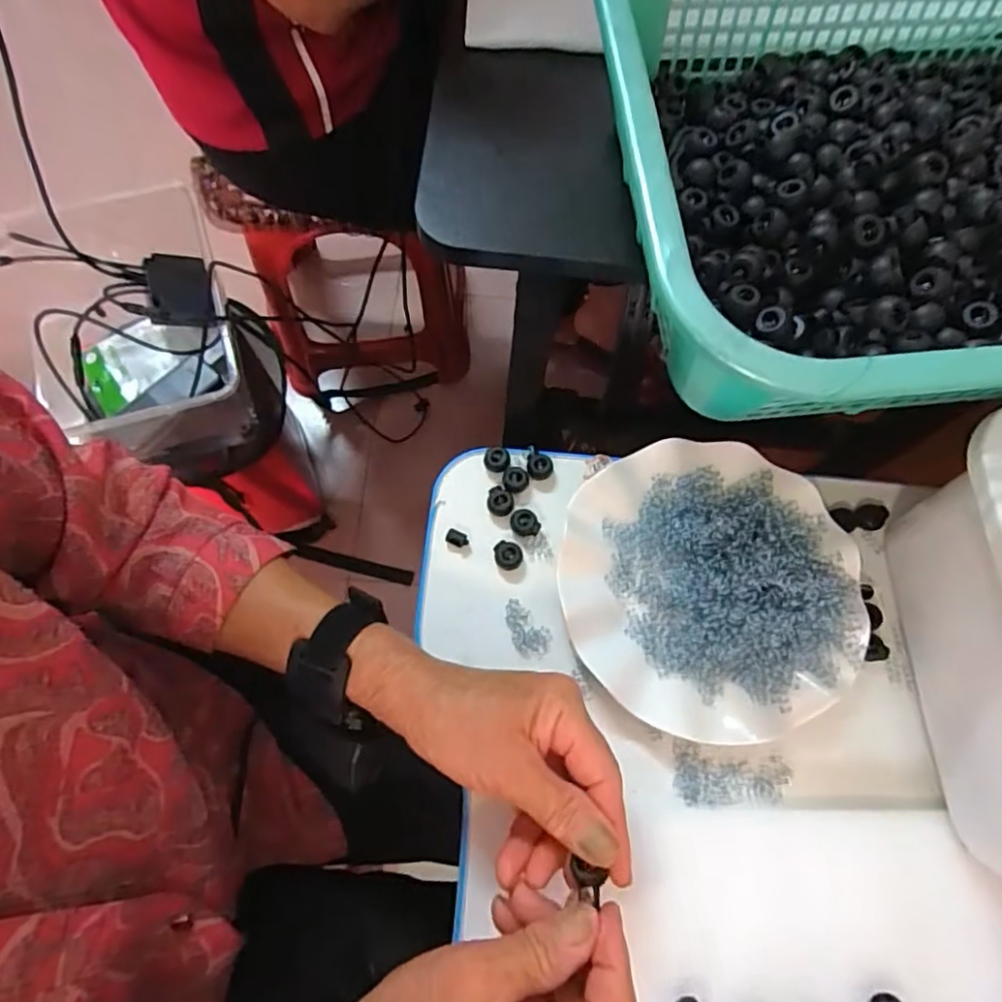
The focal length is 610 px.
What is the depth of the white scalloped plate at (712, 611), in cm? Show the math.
Edges: (557, 591), (861, 591)
Physical span ≈ 18.6 cm
Apparent span = 861 − 557 = 304 px
Distance from the camera = focal length × physical span ÷ apparent span = 610 × 18.6 ÷ 304 = 37.3 cm
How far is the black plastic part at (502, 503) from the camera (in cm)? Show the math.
Edges: (499, 485), (499, 517)
Physical span ≈ 2.1 cm
Apparent span = 517 − 485 = 32 px
Distance from the camera = focal length × physical span ÷ apparent span = 610 × 2.1 ÷ 32 = 40.0 cm
